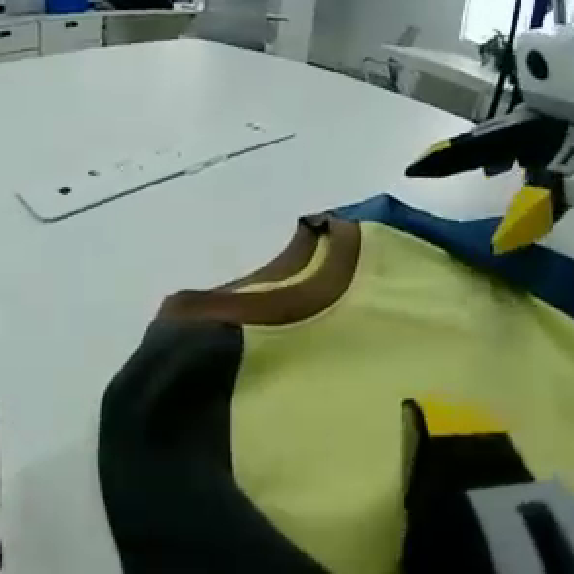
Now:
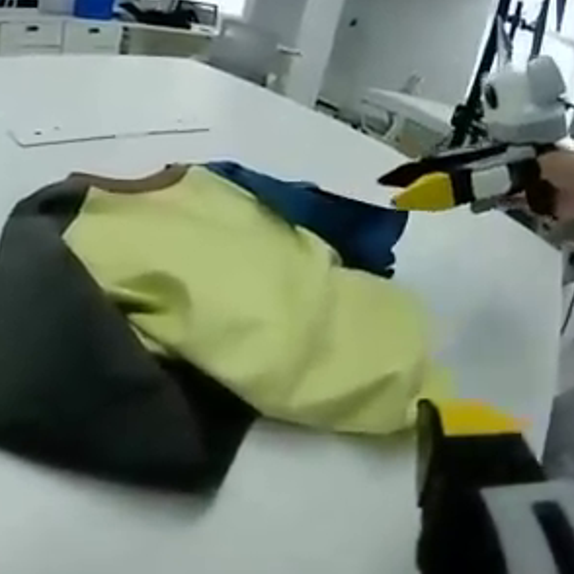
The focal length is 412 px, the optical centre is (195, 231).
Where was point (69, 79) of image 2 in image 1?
[74, 86]
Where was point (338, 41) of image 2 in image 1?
[320, 0]
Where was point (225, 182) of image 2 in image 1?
[407, 242]
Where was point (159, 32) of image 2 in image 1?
[140, 16]
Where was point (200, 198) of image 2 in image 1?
[399, 287]
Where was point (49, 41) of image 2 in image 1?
[25, 45]
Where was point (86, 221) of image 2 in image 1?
[265, 410]
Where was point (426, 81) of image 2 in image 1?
[424, 30]
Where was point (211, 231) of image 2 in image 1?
[453, 357]
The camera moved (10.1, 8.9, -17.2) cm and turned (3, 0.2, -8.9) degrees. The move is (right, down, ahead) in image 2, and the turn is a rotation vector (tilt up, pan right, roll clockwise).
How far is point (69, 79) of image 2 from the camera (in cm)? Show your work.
Same point in image 1: (74, 86)
Lens distortion: too large to triangulate
Depth ≈ 73.9 cm
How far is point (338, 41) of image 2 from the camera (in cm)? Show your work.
Same point in image 1: (320, 0)
Lens distortion: too large to triangulate
Depth ≈ 474.8 cm
